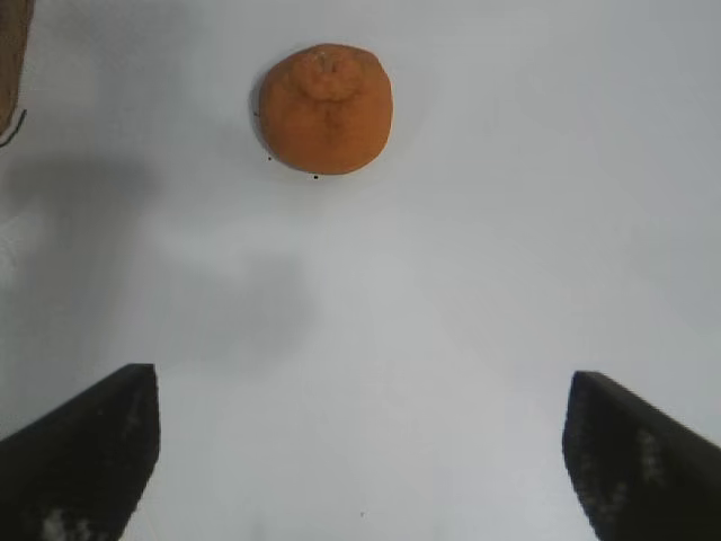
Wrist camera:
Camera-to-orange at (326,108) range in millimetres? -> 281
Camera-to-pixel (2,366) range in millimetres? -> 326
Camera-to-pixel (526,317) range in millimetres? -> 315
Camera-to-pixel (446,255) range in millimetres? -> 318
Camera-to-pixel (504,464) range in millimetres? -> 312
